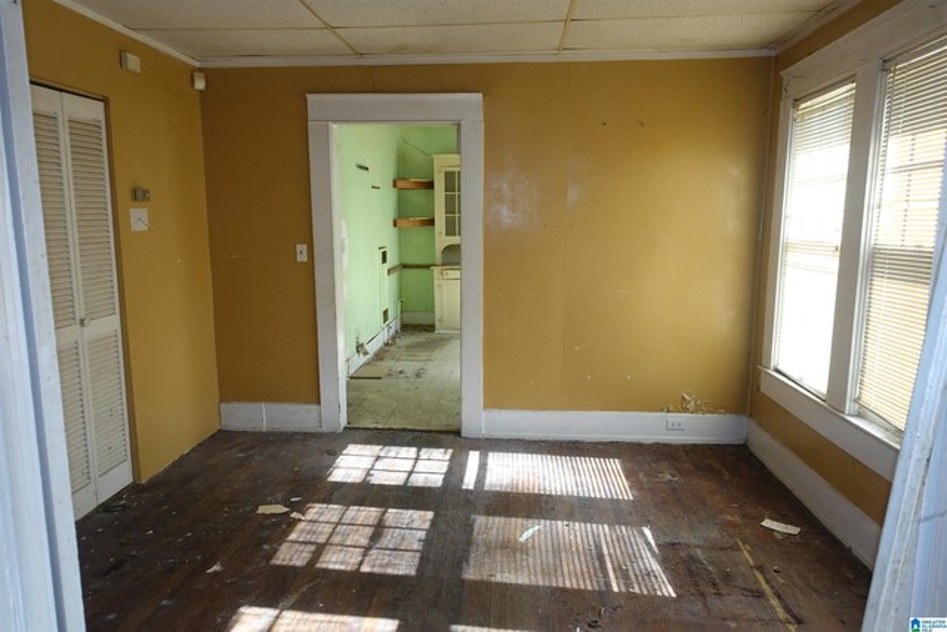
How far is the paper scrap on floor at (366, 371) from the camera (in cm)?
627.3
